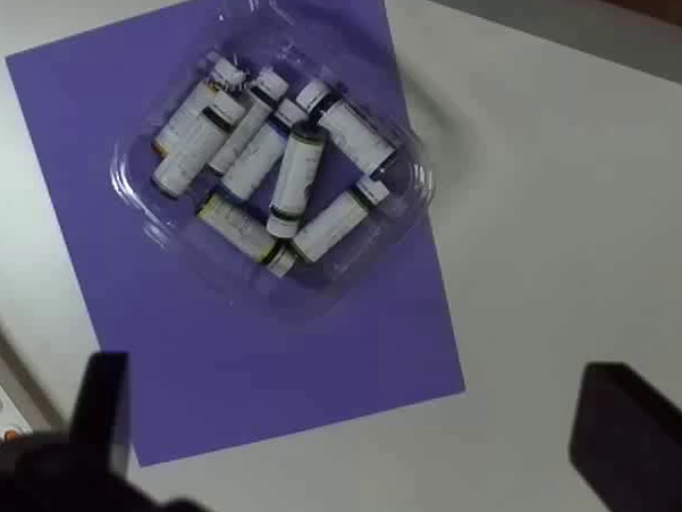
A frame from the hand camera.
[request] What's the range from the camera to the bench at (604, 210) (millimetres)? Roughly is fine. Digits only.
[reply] 631
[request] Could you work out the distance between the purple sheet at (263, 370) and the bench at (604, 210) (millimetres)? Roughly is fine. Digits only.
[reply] 269
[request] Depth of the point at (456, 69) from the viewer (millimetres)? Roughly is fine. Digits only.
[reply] 595
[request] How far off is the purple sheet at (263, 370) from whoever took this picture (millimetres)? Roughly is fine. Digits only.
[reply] 630
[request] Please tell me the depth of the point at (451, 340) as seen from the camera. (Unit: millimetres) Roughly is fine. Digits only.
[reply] 642
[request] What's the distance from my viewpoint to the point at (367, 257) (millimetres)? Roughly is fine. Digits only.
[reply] 609
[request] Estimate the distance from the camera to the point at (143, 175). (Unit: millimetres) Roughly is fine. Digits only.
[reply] 577
